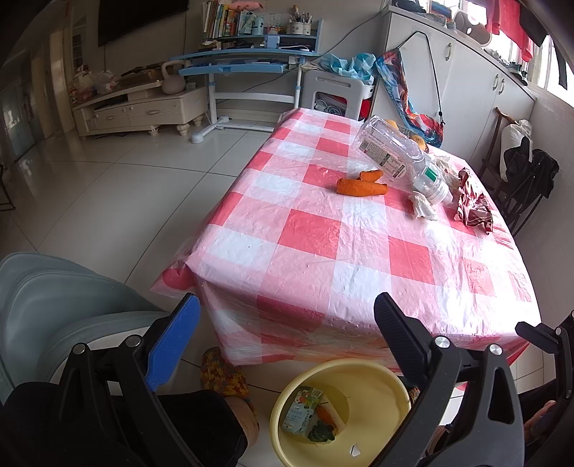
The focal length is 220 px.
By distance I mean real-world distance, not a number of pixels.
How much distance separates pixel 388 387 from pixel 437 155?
0.516 m

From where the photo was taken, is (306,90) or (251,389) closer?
(251,389)

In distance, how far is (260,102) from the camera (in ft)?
4.495

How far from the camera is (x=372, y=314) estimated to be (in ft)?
0.533

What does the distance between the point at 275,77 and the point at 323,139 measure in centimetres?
120.8

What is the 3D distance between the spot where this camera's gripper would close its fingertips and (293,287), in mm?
45

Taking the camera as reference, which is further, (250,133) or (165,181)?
(250,133)

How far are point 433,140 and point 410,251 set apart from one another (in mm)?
1237

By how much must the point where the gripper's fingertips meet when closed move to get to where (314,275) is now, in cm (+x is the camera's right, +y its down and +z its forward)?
(2.4, 0.1, 5.4)

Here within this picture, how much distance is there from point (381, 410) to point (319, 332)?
307 millimetres

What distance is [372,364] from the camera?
0.276m

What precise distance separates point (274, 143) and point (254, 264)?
0.761 ft

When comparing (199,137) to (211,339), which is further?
(199,137)

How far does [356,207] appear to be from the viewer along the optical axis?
10.03 inches

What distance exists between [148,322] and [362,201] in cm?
39.2

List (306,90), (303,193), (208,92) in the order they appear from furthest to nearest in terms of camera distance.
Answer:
(208,92)
(306,90)
(303,193)

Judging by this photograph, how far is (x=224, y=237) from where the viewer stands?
0.202 meters

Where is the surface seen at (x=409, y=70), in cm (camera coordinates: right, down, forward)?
(67.2, -88.6, 81.9)

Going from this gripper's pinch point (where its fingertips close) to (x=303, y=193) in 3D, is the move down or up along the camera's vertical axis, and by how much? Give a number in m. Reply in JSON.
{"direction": "up", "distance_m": 0.082}

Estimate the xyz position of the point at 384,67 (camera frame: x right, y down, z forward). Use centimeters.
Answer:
(51.8, -87.4, 83.6)

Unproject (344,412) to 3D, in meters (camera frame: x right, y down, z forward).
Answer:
(0.144, 0.437, 0.395)

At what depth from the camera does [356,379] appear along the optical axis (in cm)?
34.9

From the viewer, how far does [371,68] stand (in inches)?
34.22

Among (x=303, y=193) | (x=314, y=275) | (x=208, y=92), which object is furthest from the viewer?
(x=208, y=92)

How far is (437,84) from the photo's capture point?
809 mm

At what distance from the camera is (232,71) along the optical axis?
80.8 cm

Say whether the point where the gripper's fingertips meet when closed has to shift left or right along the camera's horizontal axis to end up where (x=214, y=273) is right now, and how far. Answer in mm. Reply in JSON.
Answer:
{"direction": "left", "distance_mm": 60}
